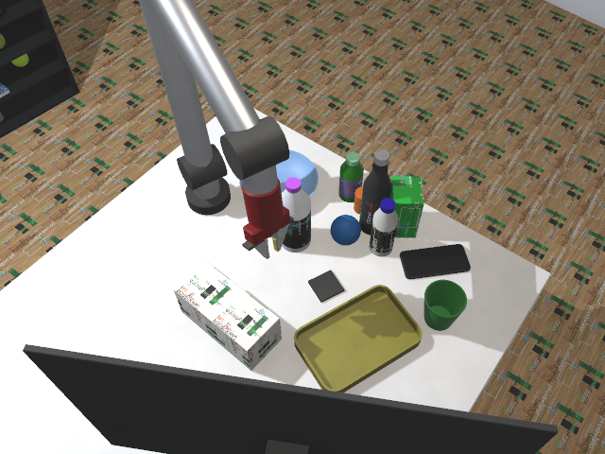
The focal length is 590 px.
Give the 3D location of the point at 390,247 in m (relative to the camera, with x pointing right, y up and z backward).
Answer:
(0.190, -0.044, -1.267)

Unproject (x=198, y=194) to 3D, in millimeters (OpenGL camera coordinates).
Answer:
(-229, 72, -1331)

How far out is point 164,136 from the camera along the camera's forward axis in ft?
8.725

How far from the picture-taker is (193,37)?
2.994 ft

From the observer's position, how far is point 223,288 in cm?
113.9

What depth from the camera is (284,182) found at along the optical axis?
1406 mm

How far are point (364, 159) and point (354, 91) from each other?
1.432 feet

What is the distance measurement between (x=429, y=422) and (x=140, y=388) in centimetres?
33.5

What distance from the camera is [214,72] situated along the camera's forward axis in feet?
2.985

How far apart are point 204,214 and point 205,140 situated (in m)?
0.198

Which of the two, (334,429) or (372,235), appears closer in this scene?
(334,429)

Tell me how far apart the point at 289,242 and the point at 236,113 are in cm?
42.0

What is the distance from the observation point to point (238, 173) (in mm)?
924

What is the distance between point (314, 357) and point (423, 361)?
21.3 cm

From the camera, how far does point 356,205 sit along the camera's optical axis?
133.3 cm

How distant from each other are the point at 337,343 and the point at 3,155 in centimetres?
203.5

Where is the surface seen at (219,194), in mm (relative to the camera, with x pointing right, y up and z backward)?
(-185, 73, -1347)

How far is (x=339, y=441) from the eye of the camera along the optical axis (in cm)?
74.8

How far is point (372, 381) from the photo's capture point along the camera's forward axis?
3.677ft
